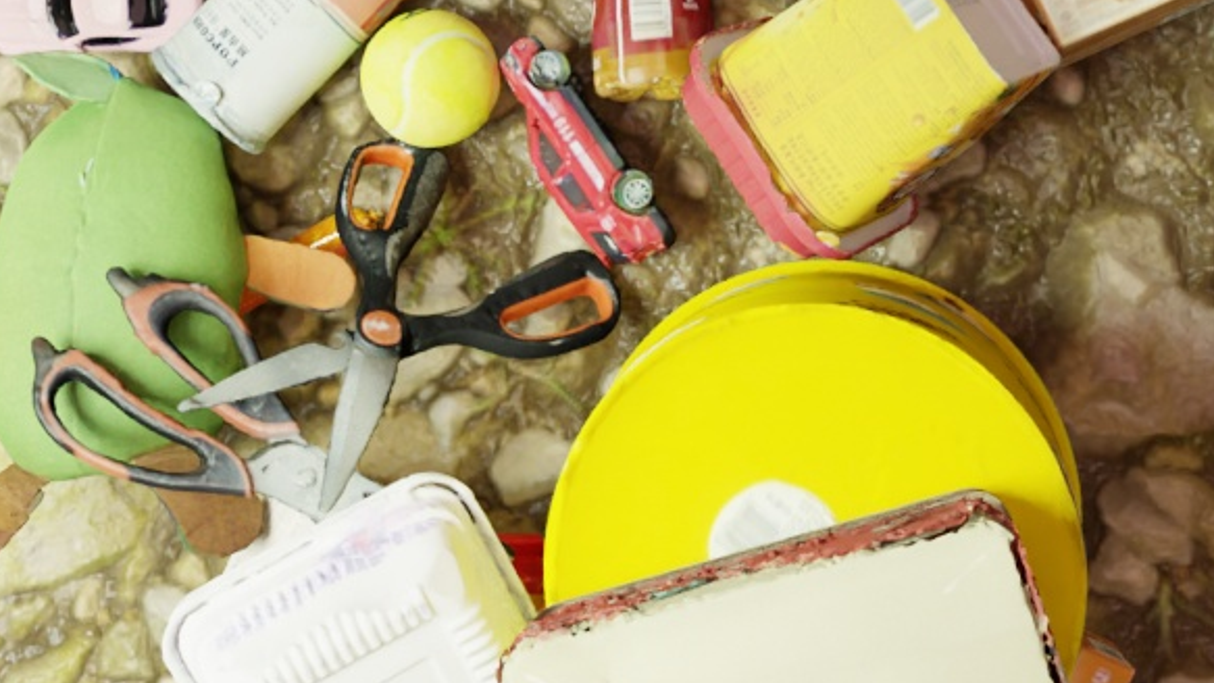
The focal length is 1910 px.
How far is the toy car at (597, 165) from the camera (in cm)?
89.4
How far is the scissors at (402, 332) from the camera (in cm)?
84.7
